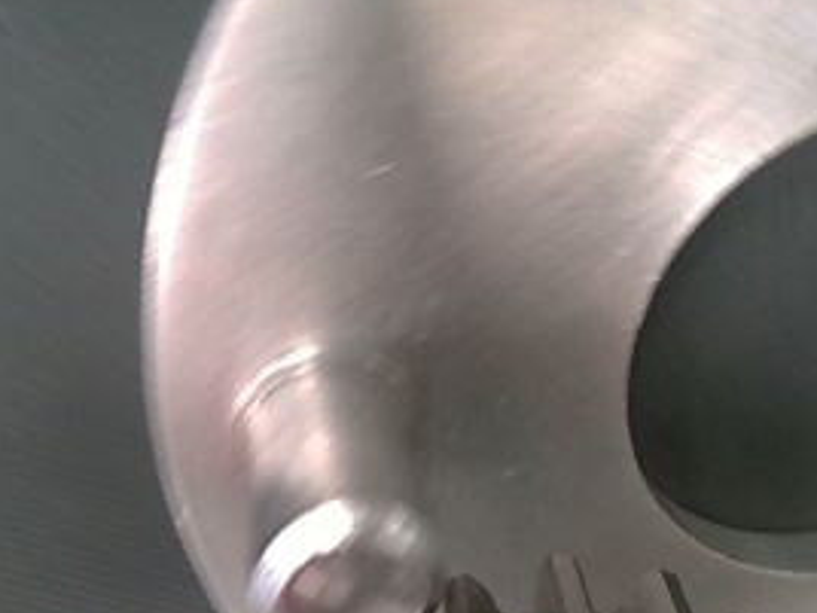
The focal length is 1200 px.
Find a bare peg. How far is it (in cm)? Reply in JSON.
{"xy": [330, 574], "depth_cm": 10.1}
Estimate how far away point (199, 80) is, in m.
0.10
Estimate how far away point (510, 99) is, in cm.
10.0
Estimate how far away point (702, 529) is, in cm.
13.2
